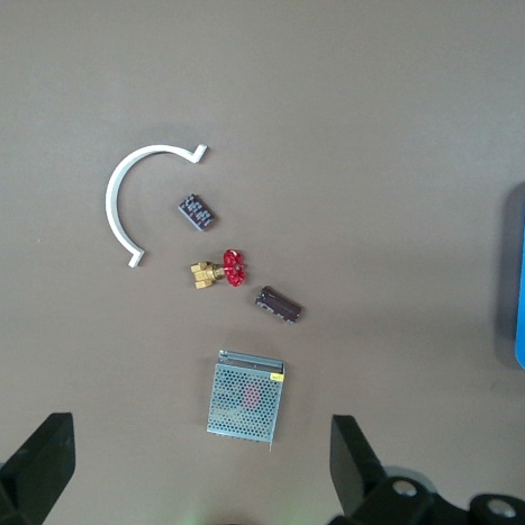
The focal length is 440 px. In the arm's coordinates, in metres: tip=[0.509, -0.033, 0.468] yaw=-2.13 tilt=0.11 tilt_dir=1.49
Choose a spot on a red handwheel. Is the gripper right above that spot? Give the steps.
Red handwheel: pixel (234, 269)
Going straight down, the gripper lands at: (254, 271)
Gap right in the picture ≈ -0.025 m
Gap up in the picture ≈ 0.009 m
Picture right, in the arm's axes = (cos(yaw), sin(yaw)) = (cos(-2.13), sin(-2.13)) = (-0.531, -0.848)
Picture up, in the arm's axes = (-sin(yaw), cos(yaw)) = (0.848, -0.531)
Move = gap right × picture right + gap up × picture up = -0.025 × (-0.531, -0.848) + 0.009 × (0.848, -0.531) = (0.021, 0.016) m
Target = tip + move = (0.509, -0.033) + (0.021, 0.016) = (0.530, -0.017) m
Length of the move = √(0.021² + 0.016²) = 0.026 m
Lined up (within 0.02 m)? 0.026 ≥ 0.02, so no
